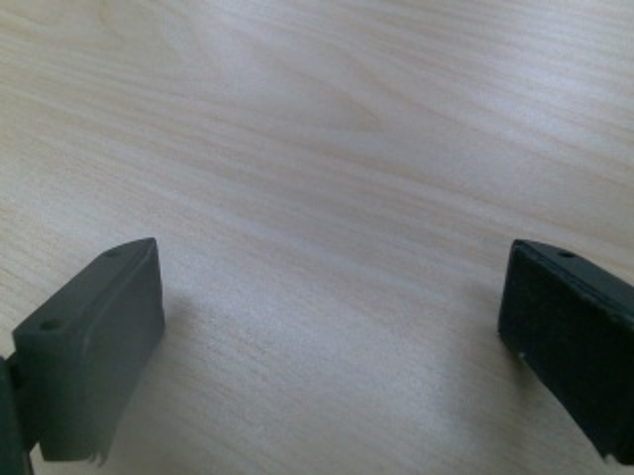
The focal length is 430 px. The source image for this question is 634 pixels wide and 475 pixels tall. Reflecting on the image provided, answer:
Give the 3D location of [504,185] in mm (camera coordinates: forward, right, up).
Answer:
(127, 54, 15)

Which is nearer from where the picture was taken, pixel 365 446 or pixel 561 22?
pixel 365 446

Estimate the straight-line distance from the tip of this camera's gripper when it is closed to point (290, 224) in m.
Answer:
0.017

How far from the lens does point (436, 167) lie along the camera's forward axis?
129 mm

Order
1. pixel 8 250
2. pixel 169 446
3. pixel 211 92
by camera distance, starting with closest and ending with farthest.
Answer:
1. pixel 169 446
2. pixel 8 250
3. pixel 211 92

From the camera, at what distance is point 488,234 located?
121 mm

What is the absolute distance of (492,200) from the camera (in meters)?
0.125

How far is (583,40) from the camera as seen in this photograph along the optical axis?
15.4 cm

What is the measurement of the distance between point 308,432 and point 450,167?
0.274ft

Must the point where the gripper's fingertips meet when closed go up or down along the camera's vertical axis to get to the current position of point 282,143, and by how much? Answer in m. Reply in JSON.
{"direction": "up", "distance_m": 0.035}

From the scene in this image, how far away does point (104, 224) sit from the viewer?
121 millimetres

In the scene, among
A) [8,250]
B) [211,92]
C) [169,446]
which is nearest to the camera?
[169,446]

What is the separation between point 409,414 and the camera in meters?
0.100

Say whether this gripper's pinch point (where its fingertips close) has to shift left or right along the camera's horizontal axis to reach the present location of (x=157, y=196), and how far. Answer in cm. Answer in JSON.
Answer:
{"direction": "left", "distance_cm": 4.9}

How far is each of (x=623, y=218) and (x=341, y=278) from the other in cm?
8.0

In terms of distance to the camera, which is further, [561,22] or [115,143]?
[561,22]

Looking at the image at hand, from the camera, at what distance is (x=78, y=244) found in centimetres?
11.8

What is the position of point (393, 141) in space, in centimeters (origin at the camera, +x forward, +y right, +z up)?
(13.3, 2.3, 2.9)

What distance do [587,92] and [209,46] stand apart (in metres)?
0.127

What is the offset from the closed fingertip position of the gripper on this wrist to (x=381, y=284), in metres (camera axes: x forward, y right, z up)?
(0.001, 0.014, -0.006)

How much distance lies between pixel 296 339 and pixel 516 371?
0.053 m

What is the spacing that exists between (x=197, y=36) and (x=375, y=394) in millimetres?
133

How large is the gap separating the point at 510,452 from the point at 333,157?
0.286 ft

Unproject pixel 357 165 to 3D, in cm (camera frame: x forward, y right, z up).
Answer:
(12.9, 1.2, 2.2)

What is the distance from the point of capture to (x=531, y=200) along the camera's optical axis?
0.126 m

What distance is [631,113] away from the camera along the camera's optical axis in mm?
139
